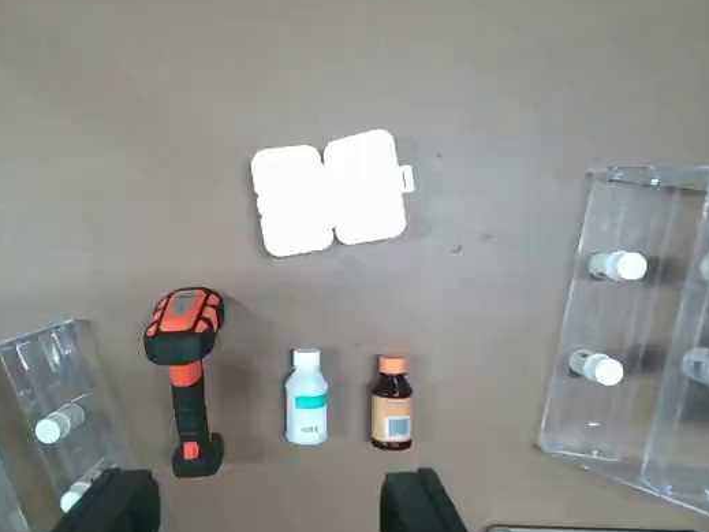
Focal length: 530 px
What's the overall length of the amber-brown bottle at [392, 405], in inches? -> 3.9 inches
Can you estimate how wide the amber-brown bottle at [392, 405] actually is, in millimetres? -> 45 millimetres
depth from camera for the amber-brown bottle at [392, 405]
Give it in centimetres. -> 55.6 centimetres
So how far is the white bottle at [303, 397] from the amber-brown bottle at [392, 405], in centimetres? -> 9.4 centimetres
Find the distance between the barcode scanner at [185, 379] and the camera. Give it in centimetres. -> 50.5 centimetres
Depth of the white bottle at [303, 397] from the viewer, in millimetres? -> 558 millimetres
